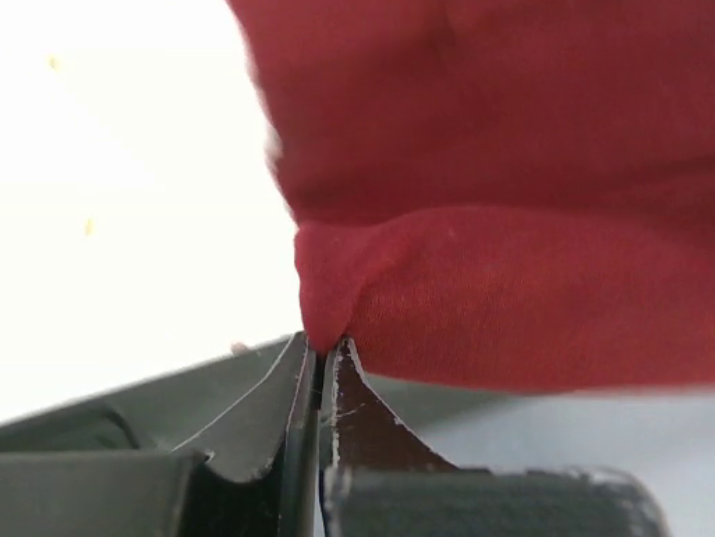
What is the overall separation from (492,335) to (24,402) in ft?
0.829

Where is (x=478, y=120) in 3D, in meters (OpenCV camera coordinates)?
(0.047, -0.058, 0.211)

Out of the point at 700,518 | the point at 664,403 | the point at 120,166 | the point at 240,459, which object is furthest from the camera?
the point at 700,518

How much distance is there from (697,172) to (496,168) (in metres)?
0.084

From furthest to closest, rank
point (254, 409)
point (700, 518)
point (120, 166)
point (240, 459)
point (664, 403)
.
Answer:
point (700, 518), point (664, 403), point (120, 166), point (254, 409), point (240, 459)

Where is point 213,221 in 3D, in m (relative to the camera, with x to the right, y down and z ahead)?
(-0.069, -0.023, 0.261)

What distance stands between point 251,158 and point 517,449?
29.7cm

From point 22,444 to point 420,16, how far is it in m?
0.286

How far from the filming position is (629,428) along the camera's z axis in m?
0.437

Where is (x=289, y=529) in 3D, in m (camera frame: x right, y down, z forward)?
(-0.008, 0.030, 0.062)

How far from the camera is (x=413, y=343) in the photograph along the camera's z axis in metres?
0.150

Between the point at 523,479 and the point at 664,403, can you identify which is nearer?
the point at 523,479

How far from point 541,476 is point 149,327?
0.898 ft

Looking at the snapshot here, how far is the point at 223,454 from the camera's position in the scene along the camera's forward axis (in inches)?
2.82

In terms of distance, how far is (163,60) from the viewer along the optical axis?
0.724 ft

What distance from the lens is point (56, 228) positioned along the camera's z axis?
242mm

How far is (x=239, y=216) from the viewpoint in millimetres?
264

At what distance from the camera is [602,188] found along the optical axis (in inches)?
8.52

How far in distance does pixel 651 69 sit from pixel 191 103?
189 mm

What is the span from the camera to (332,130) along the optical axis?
20.9 centimetres

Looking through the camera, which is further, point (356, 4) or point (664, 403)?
point (664, 403)

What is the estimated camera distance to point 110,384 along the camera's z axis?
290mm
